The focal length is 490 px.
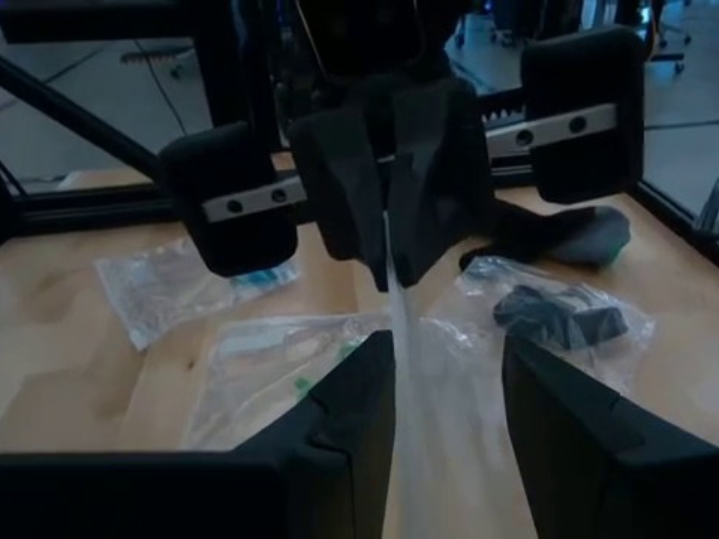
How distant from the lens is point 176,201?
8.14 inches

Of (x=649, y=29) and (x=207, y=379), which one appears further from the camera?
(x=649, y=29)

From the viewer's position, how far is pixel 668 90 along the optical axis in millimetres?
3154

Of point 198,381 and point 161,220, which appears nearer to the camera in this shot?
point 198,381

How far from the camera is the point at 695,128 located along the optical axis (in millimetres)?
2615

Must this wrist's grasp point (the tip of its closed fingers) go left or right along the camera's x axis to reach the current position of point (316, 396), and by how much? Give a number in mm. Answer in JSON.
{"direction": "left", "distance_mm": 25}

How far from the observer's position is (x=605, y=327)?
35.4cm

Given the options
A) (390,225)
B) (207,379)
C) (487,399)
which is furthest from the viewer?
(207,379)

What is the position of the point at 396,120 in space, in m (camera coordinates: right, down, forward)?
(0.013, -0.053, 0.173)

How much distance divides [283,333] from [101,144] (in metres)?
0.299

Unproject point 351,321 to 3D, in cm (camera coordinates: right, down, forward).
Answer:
(-0.6, 4.3, 40.7)

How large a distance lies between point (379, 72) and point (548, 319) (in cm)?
24.5

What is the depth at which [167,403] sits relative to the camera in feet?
1.151

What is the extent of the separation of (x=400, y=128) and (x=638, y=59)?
3.54 inches

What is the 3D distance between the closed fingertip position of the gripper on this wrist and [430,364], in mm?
253

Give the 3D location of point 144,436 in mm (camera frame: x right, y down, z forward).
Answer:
(-140, 109, 328)

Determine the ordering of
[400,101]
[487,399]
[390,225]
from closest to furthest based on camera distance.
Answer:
1. [390,225]
2. [400,101]
3. [487,399]

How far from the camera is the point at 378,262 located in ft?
0.438

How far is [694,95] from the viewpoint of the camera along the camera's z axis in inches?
120.67

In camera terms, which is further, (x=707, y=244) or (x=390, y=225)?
(x=707, y=244)

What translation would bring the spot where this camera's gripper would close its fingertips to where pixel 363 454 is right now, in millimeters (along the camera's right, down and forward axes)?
(-18, 6, -42)

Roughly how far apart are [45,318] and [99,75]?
13.220 ft

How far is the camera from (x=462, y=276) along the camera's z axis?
43.2cm

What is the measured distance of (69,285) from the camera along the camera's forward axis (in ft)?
1.575

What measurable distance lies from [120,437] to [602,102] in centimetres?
33.9

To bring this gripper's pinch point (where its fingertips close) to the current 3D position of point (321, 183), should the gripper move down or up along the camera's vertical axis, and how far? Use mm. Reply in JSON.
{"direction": "up", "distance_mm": 51}
